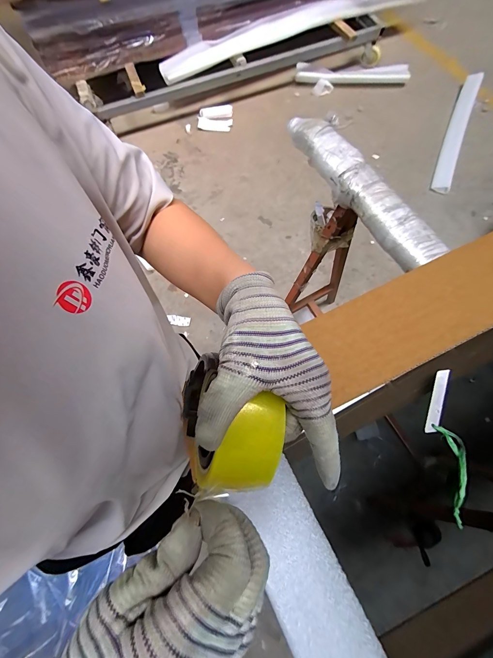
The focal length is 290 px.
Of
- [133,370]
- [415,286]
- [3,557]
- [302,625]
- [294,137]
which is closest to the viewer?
[3,557]

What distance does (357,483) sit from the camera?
3.909 feet

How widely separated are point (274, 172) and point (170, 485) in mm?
1735

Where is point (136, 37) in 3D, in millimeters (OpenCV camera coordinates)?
(-653, -1729, 1697)

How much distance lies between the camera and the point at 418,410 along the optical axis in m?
1.224

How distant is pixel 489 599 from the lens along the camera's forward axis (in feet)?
1.281

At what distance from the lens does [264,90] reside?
81.68 inches

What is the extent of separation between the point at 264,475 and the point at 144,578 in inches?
3.51

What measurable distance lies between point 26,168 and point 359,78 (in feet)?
8.403

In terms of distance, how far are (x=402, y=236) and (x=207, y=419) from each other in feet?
1.906

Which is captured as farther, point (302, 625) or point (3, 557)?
point (302, 625)

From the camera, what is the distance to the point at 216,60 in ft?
5.970

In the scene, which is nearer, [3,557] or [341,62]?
[3,557]

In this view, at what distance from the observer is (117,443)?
0.767 feet

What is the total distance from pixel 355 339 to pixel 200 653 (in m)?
0.340

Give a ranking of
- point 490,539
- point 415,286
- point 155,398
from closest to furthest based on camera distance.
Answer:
point 155,398 → point 415,286 → point 490,539

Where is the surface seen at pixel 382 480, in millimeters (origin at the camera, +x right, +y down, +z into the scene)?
(538, 601, 1135)

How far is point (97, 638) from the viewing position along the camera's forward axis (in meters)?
0.132

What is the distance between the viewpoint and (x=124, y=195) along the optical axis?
0.861 feet

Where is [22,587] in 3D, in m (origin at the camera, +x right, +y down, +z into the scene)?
(-0.853, 0.983, 1.089)

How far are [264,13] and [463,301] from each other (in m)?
2.509

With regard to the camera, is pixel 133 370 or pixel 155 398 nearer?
pixel 133 370

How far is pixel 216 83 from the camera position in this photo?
73.39 inches
